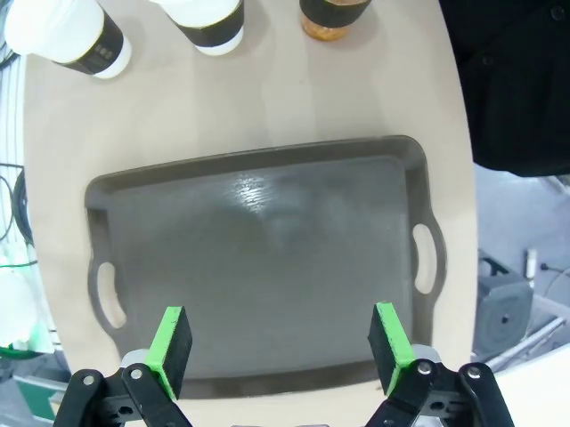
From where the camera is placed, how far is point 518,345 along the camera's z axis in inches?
55.62

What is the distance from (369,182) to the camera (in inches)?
13.86

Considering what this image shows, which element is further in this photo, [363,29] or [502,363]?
[502,363]

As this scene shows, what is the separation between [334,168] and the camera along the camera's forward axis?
13.75 inches

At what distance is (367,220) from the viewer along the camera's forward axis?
357mm

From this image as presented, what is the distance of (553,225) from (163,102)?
195.0 centimetres

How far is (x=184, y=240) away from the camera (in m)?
0.353

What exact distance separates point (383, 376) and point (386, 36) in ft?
1.227

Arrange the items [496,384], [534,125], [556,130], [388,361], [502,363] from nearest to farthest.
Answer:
[496,384] < [388,361] < [556,130] < [534,125] < [502,363]

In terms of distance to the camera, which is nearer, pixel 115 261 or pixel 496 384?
pixel 496 384

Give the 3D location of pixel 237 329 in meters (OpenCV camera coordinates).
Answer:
(-0.057, 0.128, 0.367)

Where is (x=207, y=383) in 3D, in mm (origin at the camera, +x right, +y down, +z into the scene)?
(-98, 205, 365)

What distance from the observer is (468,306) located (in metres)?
0.378

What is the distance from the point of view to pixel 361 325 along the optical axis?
1.221 ft

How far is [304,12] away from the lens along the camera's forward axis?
285 millimetres

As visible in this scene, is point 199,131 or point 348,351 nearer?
point 199,131

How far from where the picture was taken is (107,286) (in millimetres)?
358

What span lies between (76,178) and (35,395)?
170.2 cm

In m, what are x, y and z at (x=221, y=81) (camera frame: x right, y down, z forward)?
(-0.073, -0.159, 0.337)

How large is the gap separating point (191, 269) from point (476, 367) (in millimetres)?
321

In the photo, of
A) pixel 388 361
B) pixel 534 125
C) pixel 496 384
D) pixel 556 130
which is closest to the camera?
pixel 496 384

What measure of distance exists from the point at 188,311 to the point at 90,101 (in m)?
0.290

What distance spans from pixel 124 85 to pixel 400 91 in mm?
332
